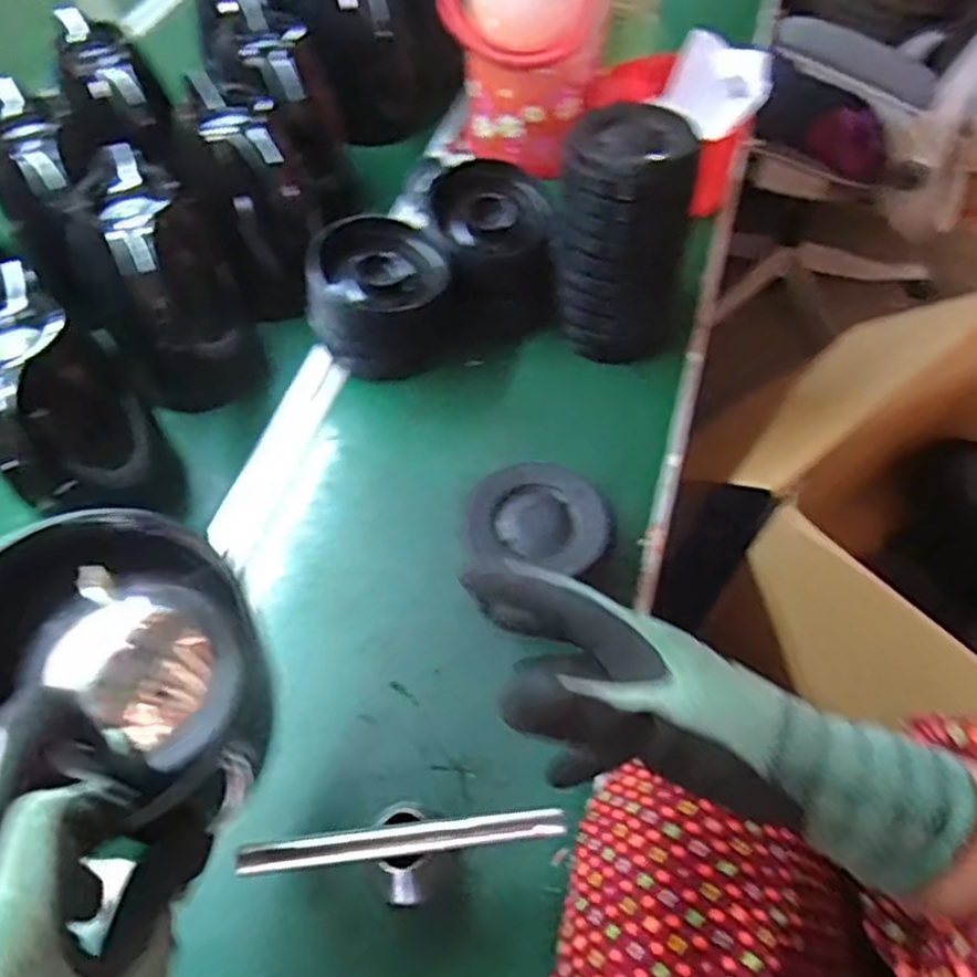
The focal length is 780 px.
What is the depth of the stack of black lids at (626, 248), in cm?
72.6
